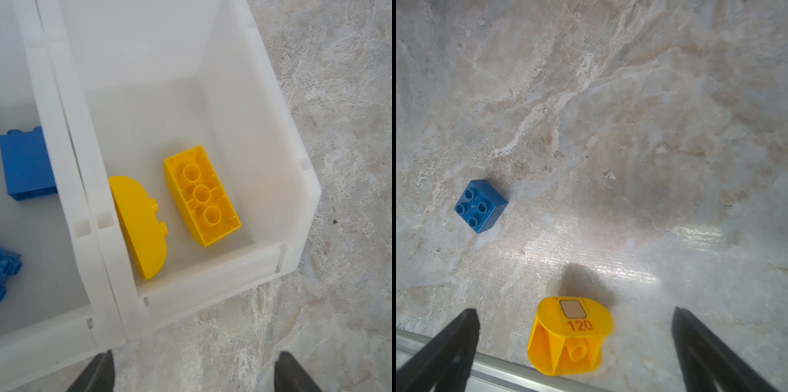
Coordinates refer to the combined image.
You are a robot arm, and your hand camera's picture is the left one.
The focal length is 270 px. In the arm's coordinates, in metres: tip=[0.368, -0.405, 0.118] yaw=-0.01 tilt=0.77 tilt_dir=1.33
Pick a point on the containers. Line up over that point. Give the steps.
Containers: at (232, 108)
Where the gripper would land: (159, 331)
Gap right in the picture ≈ 0.045 m
Gap up in the picture ≈ 0.145 m
Picture right, in the arm's axes = (cos(yaw), sin(yaw)) = (cos(-0.01), sin(-0.01)) = (1.000, -0.010)
Picture up, in the arm's axes = (-sin(yaw), cos(yaw)) = (0.010, 1.000)
Move = gap right × picture right + gap up × picture up = 0.045 × (1.000, -0.010) + 0.145 × (0.010, 1.000) = (0.046, 0.145) m
New position = tip + move = (0.368, -0.405) + (0.046, 0.145) = (0.414, -0.260) m
Distance to move = √(0.046² + 0.145²) = 0.152 m
Lined up before moving (within 0.02 m)? 0.152 ≥ 0.02, so no
